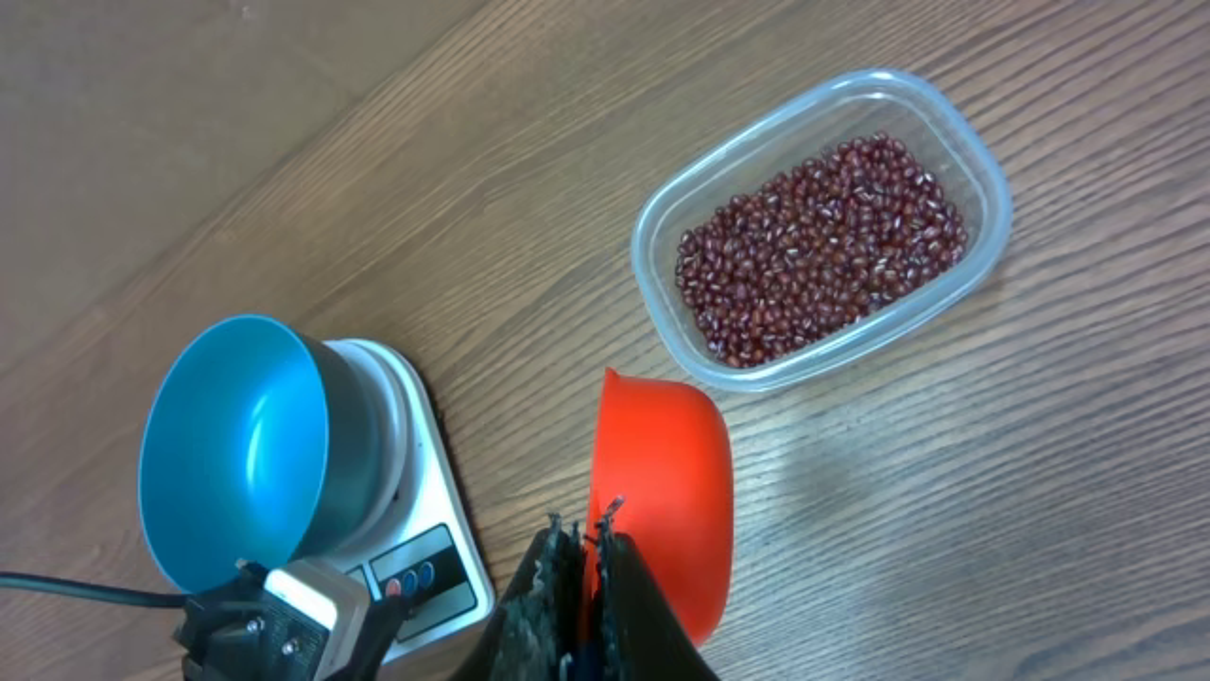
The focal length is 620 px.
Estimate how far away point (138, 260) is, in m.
0.614
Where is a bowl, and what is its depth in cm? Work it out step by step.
Location: (876, 101)
Opposite edges: (661, 334), (977, 136)
Span in the image = sqrt((977 - 661)^2 + (334 - 136)^2) = 373 px
Real span: about 15.7 cm
Distance from the camera = focal length * real span / span in the image = 620 * 15.7 / 373 = 26.1 cm
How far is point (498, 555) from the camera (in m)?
0.390
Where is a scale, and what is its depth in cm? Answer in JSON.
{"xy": [409, 555], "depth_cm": 39.3}
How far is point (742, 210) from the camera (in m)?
0.324
